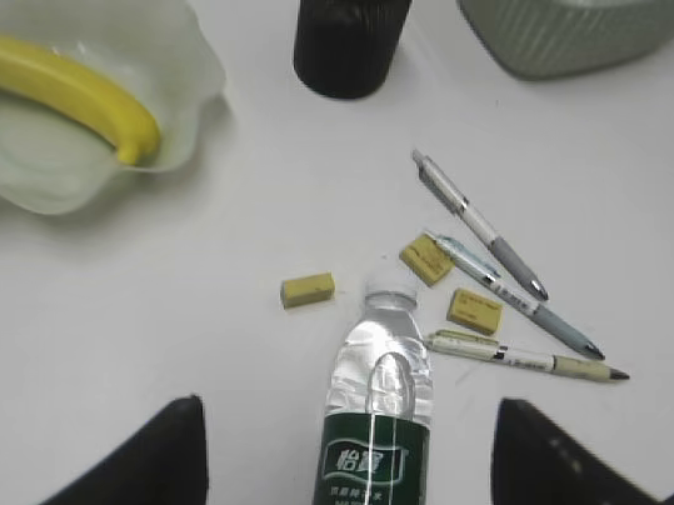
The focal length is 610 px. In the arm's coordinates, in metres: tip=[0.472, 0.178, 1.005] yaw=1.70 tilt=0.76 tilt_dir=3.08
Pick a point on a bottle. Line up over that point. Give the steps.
Bottle: at (373, 456)
Spot straight below the gripper: (263, 496)
Error right in the picture ~ 0.050 m
Error up in the picture ~ 0.018 m
Picture right, in the arm's axes = (cos(yaw), sin(yaw)) = (cos(1.70), sin(1.70)) = (-0.129, 0.992)
Picture up, in the arm's axes = (-sin(yaw), cos(yaw)) = (-0.992, -0.129)
Move = error right * picture right + error up * picture up = 0.050 * (-0.129, 0.992) + 0.018 * (-0.992, -0.129) = (-0.024, 0.047) m
Target = tip + move = (0.472, 0.178) + (-0.024, 0.047) = (0.448, 0.225) m
Distance to move = sqrt((-0.024)**2 + 0.047**2) = 0.053 m
Lined up to begin with (within 0.02 m)? 0.053 >= 0.02, so no
